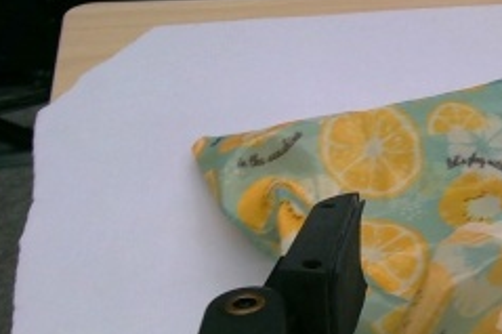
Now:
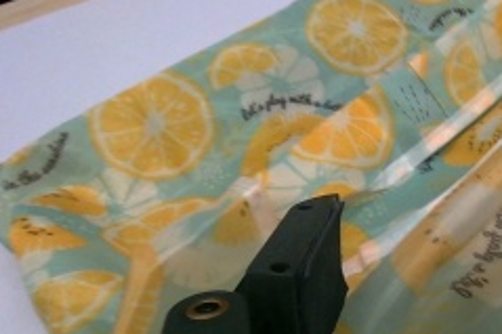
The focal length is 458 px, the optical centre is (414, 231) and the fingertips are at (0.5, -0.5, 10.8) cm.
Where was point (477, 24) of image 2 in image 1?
out of view
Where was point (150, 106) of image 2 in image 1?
[374, 131]
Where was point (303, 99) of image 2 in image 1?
[499, 165]
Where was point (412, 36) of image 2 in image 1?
out of view
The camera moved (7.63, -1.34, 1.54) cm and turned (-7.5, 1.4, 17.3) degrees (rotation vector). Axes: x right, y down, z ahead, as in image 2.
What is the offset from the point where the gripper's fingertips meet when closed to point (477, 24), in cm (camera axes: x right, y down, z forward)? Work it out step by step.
Match in image 1: out of view, so can't triangulate
Depth by eye: about 20.4 cm
Right of the camera = (x - centre x) * depth / focal length = (477 - 414) * 20.4 / 458 = 2.8 cm
Down from the camera = (y - centre y) * depth / focal length = (24 - 231) * 20.4 / 458 = -9.2 cm
Offset = (right, down, depth) - fingertips = (2.8, -9.2, 20.4) - (0.5, -0.5, 10.8) = (2.3, -8.7, 9.6) cm
Between the fingers? no
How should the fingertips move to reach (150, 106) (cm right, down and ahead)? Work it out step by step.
Match in image 1: (374, 131)
Lens distortion: small
Corrected for the turn = (374, 131) rotated by (7.5, -1.4, -17.3) degrees = (323, 86)
Parallax in x = 323 - 150 = 173 px
Pixels from centre = 323 - 414 = -91 px
Depth = (focal length * move right - pixels from centre * move ahead) / parallax = (458 * 7.63 - (-91) * 1.54) / 173 = (3494.54 - (-140.14)) / 173 = 3634.68 / 173 = 21.0 cm
Right of the camera = (x - centre x) * depth / focal length = (150 - 414) * 21.0 / 458 = -12.1 cm
Down from the camera = (y - centre y) * depth / focal length = (106 - 231) * 21.0 / 458 = -5.7 cm
Offset = (right, down, depth) - fingertips = (-12.1, -5.7, 21.0) - (0.5, -0.5, 10.8) = (-12.6, -5.2, 10.2) cm
Between the fingers? no
